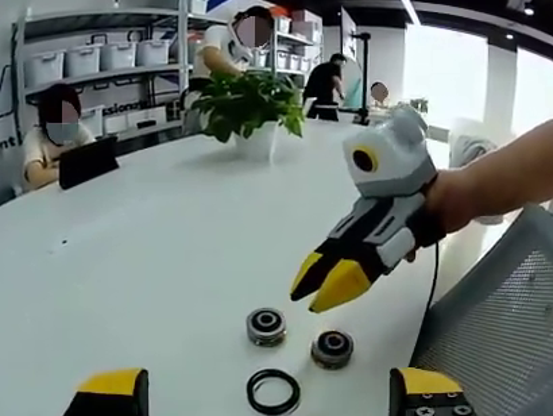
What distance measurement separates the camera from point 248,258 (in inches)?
16.44

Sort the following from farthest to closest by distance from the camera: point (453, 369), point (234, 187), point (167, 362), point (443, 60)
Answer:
point (443, 60) > point (234, 187) > point (167, 362) > point (453, 369)

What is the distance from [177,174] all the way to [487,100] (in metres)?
5.434

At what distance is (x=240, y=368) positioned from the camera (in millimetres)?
244

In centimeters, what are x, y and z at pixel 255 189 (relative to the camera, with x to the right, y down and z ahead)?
(-5.0, -4.4, 67.7)

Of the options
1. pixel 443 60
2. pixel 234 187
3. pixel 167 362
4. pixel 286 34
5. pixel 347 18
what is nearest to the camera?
pixel 167 362

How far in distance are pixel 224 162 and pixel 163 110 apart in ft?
6.800

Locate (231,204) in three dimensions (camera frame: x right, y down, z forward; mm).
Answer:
(-95, -8, 599)

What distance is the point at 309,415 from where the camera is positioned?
7.73 inches

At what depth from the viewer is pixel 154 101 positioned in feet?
8.850

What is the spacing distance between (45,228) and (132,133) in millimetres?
1927

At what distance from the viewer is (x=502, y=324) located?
185 mm

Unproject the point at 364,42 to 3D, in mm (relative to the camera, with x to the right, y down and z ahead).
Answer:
(659, -1290, 1857)

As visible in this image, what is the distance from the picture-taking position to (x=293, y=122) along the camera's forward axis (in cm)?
83.2

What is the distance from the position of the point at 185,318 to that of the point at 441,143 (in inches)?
66.79

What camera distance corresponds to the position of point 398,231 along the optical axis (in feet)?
0.694

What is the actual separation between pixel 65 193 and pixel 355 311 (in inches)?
34.52

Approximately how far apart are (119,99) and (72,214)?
8.119ft

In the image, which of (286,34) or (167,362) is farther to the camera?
(286,34)

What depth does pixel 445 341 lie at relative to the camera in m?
0.254

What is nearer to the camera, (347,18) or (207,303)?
(207,303)

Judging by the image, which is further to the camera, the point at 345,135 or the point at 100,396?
the point at 345,135

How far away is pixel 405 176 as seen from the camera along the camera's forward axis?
0.740 ft
